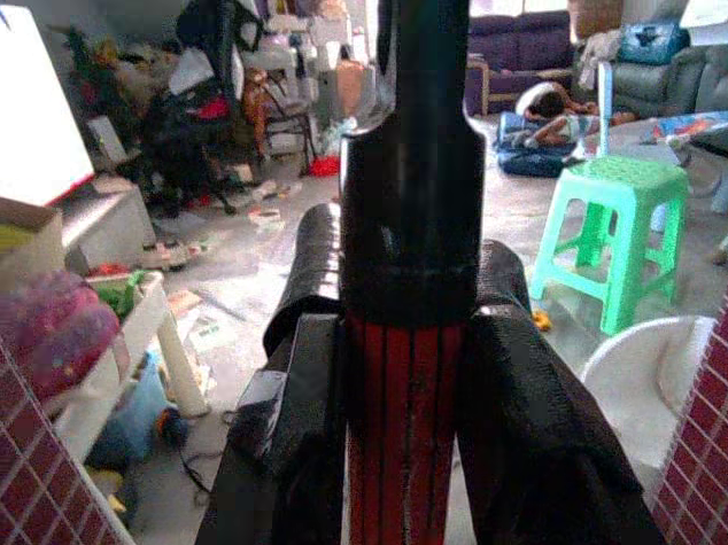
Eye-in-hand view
<question>What depth does the camera see the surface at 320,399 at, in centimeters? Just the number.</question>
<answer>6.2</answer>
<question>I need to know which is nearer the camera, the surface at 137,298 or the red dustpan handle at 403,433.</question>
<answer>red dustpan handle at 403,433</answer>
<question>What distance is there between the surface at 349,272 and the red dustpan handle at 403,433, in centimeters? Just the number.</question>
<answer>2.9</answer>
<question>Checking: how far is the surface at 8,372 from my camera right now, in centimeters? Just the number.</question>
<answer>50.4</answer>
<question>I'd like the distance from the camera to the surface at 349,272. I need it in centimeters. Just the number.</question>
<answer>7.3</answer>
<question>depth of the surface at 32,414
I need it in centimeters. Just the number.</question>
<answer>53.4</answer>
